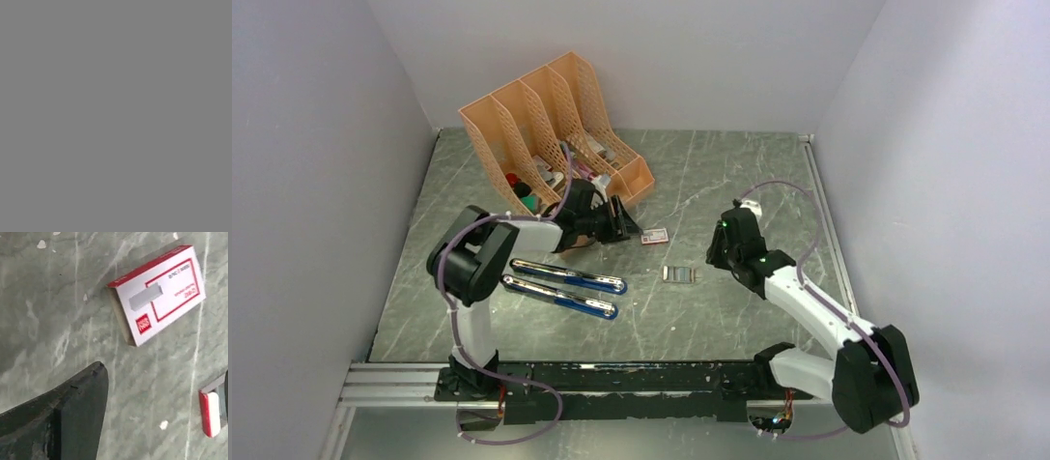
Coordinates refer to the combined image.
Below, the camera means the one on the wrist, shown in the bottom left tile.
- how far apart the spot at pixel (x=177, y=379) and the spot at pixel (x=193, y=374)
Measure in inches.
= 0.7
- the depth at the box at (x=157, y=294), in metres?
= 0.211
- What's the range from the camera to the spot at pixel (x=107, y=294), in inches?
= 8.0
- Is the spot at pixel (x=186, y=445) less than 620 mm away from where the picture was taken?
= Yes
